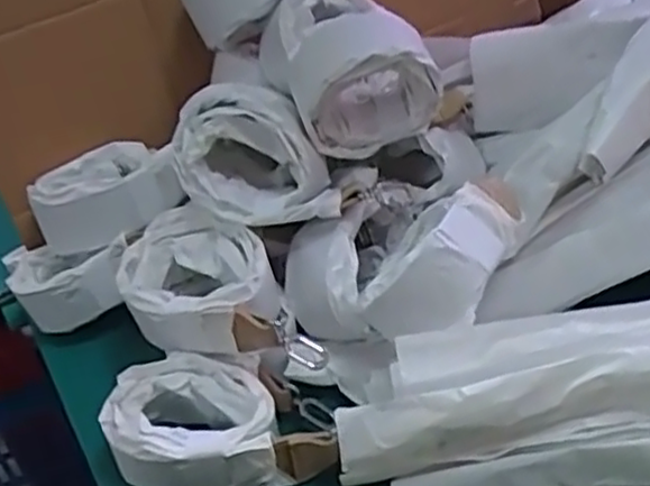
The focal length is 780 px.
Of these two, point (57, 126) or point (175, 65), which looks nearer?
point (175, 65)

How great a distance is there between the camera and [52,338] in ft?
1.950

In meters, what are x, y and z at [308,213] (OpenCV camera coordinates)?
(-0.011, -0.019, 0.511)

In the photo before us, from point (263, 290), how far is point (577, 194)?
218mm

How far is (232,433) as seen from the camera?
463mm

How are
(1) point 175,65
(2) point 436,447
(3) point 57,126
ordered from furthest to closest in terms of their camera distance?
(3) point 57,126
(1) point 175,65
(2) point 436,447

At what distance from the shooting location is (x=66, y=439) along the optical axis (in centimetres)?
104.2

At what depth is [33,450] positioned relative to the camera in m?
1.044

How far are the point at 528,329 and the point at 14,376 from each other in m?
0.783

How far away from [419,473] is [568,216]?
0.196 metres

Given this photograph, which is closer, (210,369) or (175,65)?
(210,369)

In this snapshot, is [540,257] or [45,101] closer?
[540,257]

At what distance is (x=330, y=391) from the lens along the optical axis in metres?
0.523

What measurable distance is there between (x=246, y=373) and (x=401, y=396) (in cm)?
10.8

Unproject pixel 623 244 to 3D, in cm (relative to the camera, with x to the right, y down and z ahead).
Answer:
(19.1, 0.1, 49.9)

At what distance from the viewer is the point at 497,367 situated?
436 mm

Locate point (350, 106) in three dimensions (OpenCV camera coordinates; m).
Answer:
(0.018, -0.095, 0.543)

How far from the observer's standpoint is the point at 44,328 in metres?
0.590

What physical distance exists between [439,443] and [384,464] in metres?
0.035

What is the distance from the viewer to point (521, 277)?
51.1 centimetres

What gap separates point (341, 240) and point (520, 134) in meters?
0.172

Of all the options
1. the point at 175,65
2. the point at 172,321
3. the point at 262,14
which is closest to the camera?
the point at 172,321

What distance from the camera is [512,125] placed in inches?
23.10
